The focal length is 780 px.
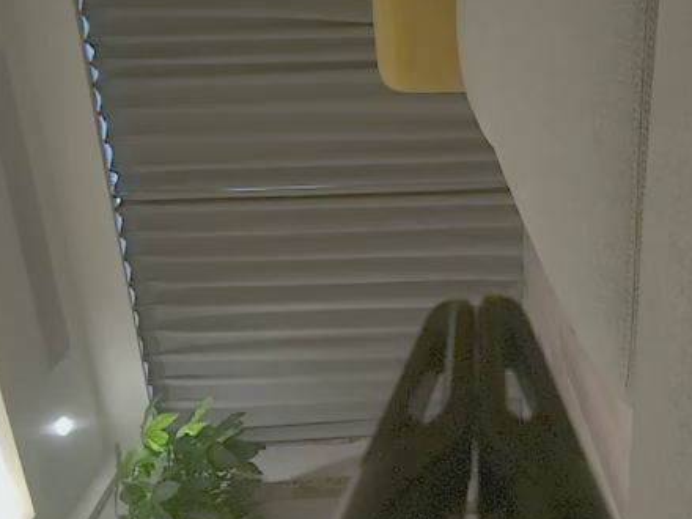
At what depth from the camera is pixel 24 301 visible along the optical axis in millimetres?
3832

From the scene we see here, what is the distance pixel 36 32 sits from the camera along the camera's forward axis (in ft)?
12.564

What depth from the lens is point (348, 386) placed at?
4.378 meters

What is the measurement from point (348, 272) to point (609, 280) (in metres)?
3.534

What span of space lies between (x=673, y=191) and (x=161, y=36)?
378.1cm

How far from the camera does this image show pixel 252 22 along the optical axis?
3768 millimetres

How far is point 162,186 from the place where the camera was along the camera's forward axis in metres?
4.089

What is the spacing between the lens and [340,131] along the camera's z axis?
12.801 feet

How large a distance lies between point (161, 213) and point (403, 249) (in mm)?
1242

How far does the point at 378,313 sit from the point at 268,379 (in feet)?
2.400

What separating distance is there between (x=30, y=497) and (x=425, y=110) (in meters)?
2.601

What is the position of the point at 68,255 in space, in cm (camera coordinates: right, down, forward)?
(-139.2, -2.0, 420.5)

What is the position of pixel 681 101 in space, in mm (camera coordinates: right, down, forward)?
(146, -69, 320)

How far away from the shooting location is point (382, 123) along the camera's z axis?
3.868 metres

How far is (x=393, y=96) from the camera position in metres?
3.816

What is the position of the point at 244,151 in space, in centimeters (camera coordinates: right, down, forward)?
(-49.2, -53.7, 398.4)

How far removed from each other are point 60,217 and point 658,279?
4.089 metres

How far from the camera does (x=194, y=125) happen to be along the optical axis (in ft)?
12.998
